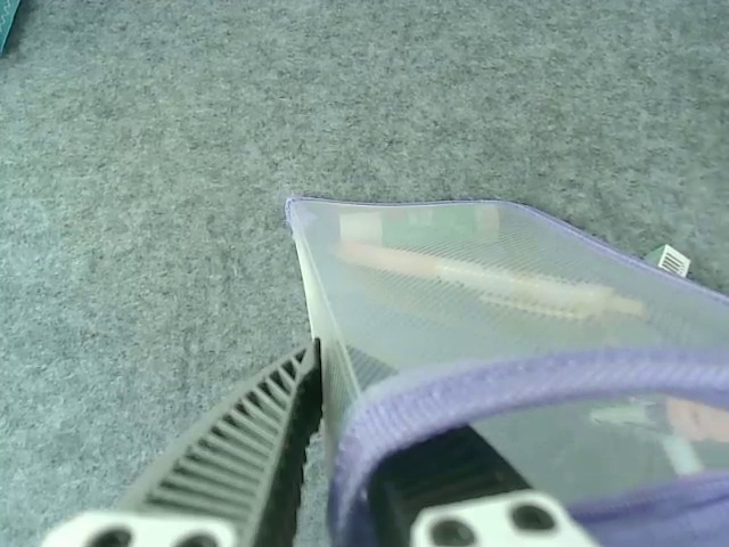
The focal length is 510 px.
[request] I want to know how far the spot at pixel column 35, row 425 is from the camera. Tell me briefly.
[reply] Maybe 26.4 centimetres.
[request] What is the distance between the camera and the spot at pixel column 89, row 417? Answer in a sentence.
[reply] I'd estimate 26.5 centimetres.
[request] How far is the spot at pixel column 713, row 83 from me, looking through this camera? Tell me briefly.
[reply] Estimated at 31.5 centimetres.
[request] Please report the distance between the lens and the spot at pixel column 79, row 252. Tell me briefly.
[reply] Around 29.3 centimetres.
